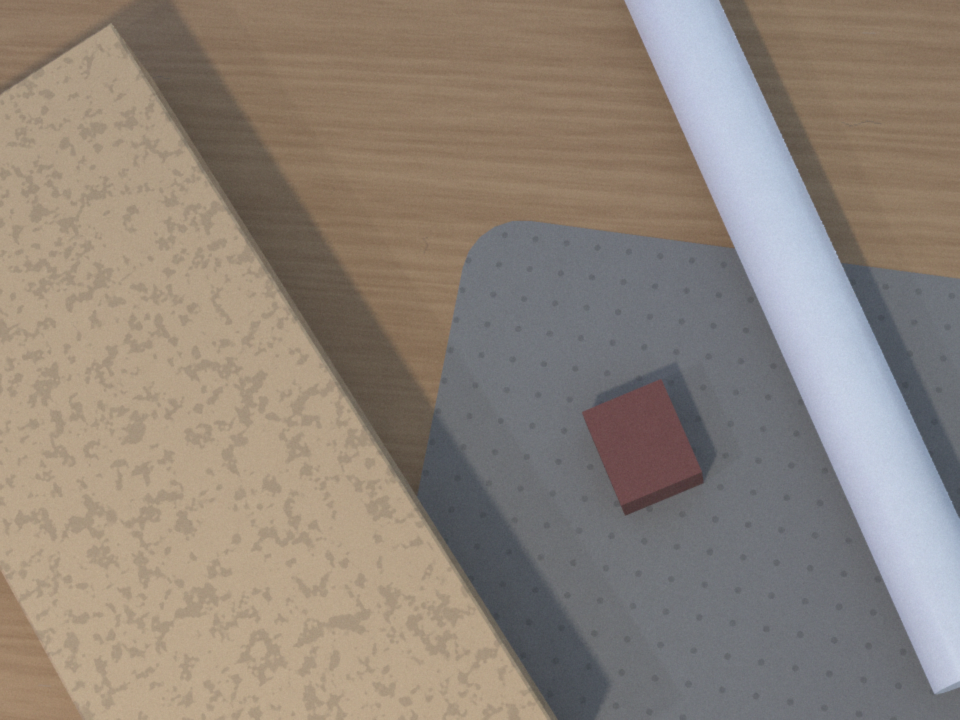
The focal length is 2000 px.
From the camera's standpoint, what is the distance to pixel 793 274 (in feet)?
1.776

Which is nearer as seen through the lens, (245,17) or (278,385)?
(278,385)

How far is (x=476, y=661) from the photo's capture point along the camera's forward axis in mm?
509

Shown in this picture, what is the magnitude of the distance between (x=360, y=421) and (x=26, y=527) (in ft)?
0.310

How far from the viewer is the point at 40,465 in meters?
0.540

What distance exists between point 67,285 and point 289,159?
0.084m

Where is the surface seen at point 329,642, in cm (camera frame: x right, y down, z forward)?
(-3.9, 7.3, 51.6)

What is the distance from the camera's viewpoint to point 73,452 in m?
0.540

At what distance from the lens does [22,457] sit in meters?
0.541

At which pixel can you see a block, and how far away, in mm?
[643, 447], 545 mm

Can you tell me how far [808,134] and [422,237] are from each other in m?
0.116

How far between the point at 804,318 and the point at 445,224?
11.3 centimetres

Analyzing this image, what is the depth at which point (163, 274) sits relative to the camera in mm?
550

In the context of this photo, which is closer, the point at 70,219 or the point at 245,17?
the point at 70,219

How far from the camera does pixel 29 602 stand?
53.0 cm

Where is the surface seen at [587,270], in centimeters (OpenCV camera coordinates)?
(3.1, -2.6, 57.7)

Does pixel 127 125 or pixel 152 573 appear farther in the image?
pixel 127 125

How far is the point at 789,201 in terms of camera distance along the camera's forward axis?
54.8cm
